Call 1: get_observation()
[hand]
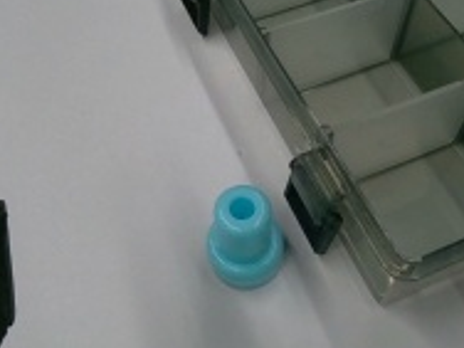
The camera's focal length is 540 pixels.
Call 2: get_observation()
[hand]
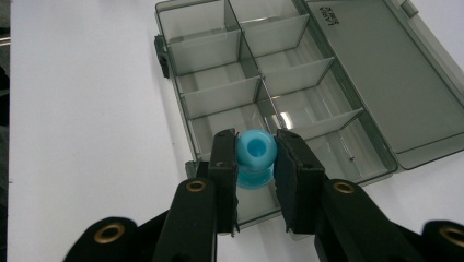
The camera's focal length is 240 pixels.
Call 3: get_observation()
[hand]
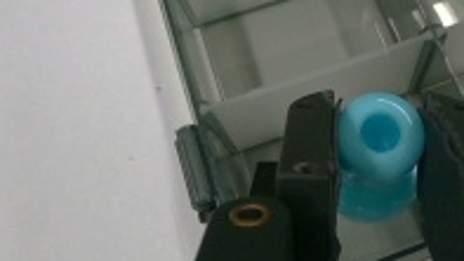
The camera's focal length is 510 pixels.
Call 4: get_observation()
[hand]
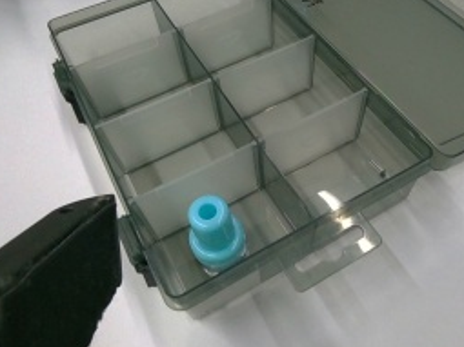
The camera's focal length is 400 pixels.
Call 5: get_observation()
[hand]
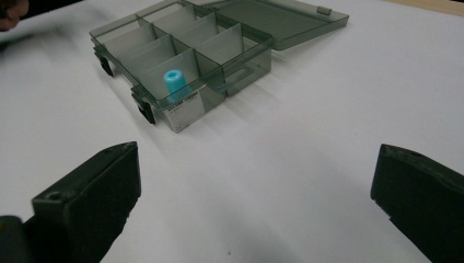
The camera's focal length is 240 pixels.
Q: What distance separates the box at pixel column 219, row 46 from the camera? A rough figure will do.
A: 255 millimetres
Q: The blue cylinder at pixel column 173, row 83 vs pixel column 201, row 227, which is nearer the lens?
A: pixel column 201, row 227
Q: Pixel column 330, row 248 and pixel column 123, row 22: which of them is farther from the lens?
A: pixel column 123, row 22
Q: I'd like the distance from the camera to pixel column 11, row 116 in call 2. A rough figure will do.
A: 208 millimetres
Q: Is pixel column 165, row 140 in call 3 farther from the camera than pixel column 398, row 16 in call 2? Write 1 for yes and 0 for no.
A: 0
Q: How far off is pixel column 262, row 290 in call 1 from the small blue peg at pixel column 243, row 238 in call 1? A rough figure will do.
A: 34 millimetres
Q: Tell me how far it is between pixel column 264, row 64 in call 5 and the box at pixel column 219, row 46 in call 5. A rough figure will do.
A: 52 millimetres
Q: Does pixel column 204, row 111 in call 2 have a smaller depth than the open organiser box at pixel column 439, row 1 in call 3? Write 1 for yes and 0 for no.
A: 0
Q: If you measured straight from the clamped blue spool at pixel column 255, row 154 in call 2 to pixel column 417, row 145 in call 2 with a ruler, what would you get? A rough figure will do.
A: 191 millimetres
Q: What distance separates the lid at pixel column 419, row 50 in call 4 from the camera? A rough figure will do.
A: 257 millimetres
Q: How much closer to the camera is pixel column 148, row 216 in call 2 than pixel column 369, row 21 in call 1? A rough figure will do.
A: 29 millimetres
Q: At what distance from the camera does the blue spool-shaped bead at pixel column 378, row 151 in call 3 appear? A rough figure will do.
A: 83 millimetres
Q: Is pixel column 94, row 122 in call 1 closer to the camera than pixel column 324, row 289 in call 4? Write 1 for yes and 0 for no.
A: 0
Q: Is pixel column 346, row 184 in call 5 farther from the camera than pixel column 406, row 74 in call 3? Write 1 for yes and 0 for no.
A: 1
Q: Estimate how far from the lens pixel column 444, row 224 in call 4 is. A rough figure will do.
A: 192 millimetres
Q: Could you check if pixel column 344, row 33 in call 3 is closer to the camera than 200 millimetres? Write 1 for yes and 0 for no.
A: 1
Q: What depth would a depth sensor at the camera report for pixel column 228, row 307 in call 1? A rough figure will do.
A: 184 millimetres
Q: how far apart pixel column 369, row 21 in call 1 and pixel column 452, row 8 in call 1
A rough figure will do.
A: 42 millimetres
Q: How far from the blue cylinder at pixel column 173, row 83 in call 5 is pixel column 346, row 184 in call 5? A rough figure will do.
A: 161 millimetres
